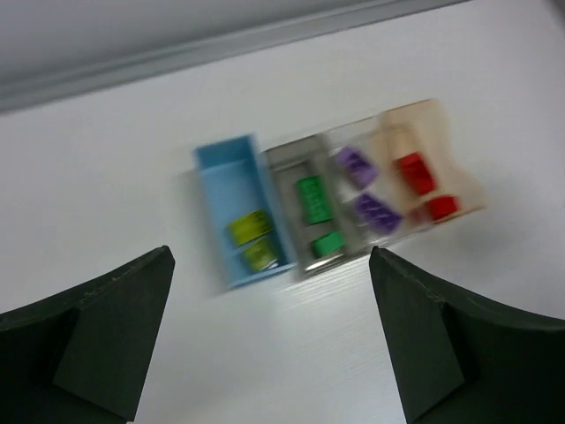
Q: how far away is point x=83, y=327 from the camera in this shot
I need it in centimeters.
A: 8.5 centimetres
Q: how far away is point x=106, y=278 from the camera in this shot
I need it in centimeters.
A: 10.8 centimetres
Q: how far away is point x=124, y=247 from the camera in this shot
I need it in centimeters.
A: 43.5 centimetres
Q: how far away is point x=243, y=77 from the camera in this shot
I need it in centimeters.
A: 51.7 centimetres
